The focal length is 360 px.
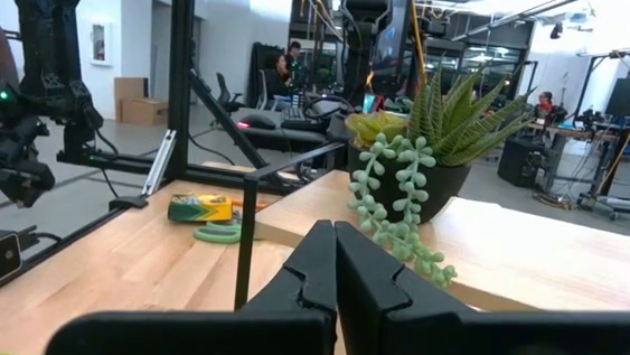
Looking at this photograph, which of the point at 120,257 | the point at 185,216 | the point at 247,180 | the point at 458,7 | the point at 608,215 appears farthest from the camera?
the point at 458,7

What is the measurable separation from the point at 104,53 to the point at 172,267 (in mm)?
5644

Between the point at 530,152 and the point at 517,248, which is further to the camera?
the point at 530,152

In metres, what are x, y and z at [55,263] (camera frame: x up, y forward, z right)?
(-0.105, 0.429, -0.316)

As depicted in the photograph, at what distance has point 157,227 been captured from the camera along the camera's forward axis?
1.850ft

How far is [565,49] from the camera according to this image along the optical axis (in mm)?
5124

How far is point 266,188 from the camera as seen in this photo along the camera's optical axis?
799 millimetres

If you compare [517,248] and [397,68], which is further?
[397,68]

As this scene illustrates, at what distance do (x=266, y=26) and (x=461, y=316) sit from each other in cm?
606.9

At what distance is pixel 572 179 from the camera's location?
4.774 meters

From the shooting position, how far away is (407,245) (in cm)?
23.7

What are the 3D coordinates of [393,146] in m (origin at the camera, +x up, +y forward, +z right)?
(0.024, 0.278, 0.059)

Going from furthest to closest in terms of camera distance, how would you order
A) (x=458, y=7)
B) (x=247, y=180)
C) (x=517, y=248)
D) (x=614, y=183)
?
(x=458, y=7), (x=614, y=183), (x=517, y=248), (x=247, y=180)

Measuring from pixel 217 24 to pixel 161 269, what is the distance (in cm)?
593.5

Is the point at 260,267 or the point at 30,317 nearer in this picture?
the point at 30,317

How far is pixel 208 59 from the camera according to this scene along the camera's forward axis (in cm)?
579.9

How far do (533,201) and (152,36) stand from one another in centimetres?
591.2

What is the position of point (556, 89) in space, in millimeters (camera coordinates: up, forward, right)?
(1242, 5184, 3390)

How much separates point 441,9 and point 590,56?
81.47 inches

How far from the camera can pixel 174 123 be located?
75.9 centimetres

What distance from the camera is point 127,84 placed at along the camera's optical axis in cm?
517.0

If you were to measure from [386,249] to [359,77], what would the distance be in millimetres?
454

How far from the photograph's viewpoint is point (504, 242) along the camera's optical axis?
0.299m
